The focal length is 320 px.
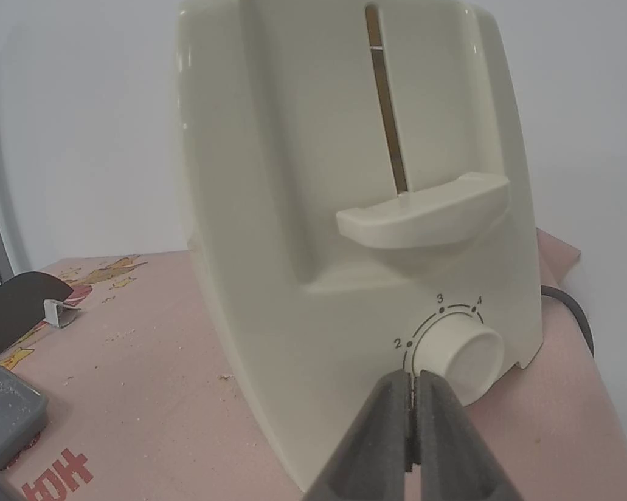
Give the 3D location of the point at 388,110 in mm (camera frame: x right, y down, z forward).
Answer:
(21, -42, 87)

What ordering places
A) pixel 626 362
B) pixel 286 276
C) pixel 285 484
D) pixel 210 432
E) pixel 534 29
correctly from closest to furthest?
pixel 286 276
pixel 285 484
pixel 210 432
pixel 534 29
pixel 626 362

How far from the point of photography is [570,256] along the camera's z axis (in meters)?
0.28

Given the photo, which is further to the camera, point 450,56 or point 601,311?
point 601,311

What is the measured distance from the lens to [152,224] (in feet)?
1.95

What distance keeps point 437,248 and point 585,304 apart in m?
0.36

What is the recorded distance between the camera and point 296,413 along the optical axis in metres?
0.09

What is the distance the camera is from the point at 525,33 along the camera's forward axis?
224 millimetres

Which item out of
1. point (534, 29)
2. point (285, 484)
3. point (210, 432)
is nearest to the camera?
point (285, 484)

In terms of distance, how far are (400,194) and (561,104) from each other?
11.51 inches

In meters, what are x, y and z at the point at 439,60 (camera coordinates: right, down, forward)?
(0.038, -0.063, 0.086)

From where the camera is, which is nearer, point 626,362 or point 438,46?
point 438,46

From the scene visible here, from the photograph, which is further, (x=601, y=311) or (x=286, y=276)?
(x=601, y=311)

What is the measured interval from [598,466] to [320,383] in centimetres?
10.0

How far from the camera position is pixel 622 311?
26.6 cm

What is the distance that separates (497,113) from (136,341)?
310mm

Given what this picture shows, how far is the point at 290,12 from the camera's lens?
0.234 ft

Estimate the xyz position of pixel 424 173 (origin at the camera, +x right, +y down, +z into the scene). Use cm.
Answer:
(3.3, -2.4, 9.1)

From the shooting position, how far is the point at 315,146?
81mm

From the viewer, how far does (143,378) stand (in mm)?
213

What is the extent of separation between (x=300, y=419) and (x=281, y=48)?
0.339 ft

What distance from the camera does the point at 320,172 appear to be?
82 millimetres
